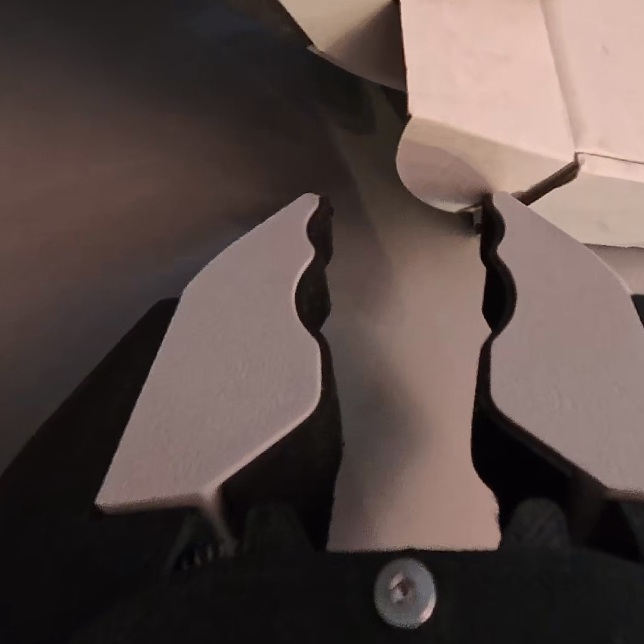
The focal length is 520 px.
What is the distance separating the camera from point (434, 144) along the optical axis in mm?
113

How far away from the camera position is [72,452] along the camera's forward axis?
0.257 ft

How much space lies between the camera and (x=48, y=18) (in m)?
0.148

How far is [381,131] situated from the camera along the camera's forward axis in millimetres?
170

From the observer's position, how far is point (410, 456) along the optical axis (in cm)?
15.2

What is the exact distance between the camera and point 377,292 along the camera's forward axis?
0.521ft

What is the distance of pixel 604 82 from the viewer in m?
0.128

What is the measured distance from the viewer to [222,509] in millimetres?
71

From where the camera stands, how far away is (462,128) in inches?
4.24
